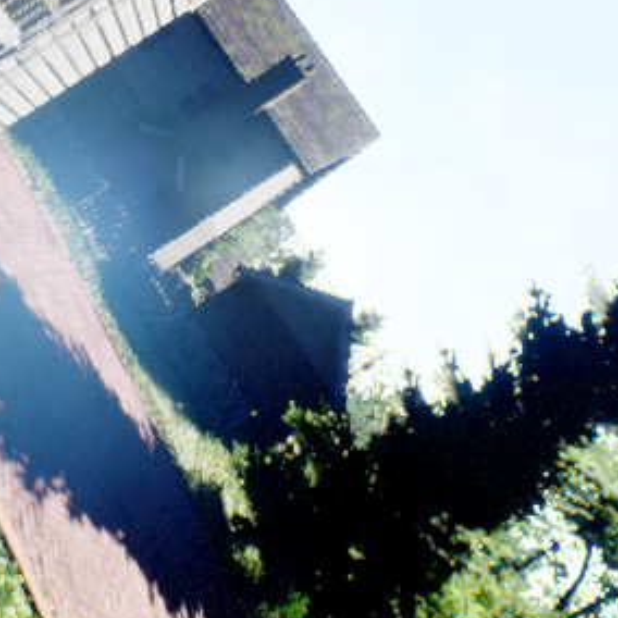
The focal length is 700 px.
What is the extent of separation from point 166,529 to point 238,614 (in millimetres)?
4211

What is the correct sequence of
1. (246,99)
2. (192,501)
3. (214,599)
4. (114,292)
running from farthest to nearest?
(246,99) → (114,292) → (192,501) → (214,599)

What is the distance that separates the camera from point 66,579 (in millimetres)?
7506

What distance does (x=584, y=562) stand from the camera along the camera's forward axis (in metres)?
48.2

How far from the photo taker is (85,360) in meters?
12.9

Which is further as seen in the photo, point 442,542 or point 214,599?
point 442,542

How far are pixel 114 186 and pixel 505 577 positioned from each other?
644 inches

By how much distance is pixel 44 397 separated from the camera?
373 inches

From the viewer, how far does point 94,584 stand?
8301 mm

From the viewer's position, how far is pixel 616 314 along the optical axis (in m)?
19.1

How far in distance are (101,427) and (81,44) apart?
26.1 ft

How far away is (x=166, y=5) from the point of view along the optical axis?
18.1ft

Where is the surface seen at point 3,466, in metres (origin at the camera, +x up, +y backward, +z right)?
(-1.64, -7.11, -3.22)

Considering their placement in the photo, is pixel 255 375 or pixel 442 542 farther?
pixel 255 375

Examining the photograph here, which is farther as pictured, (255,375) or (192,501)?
(255,375)

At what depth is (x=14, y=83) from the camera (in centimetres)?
502

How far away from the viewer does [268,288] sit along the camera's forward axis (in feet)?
78.3

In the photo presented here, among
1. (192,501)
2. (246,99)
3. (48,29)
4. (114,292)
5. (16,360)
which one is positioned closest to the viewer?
(48,29)

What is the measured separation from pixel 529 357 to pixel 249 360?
29.0ft

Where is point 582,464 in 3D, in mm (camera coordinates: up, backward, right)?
(-3227, -17485, 5738)

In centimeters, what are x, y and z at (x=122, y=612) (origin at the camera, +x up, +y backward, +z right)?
(-367, -888, -236)

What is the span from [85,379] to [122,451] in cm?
143

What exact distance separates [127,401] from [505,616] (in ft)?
41.6
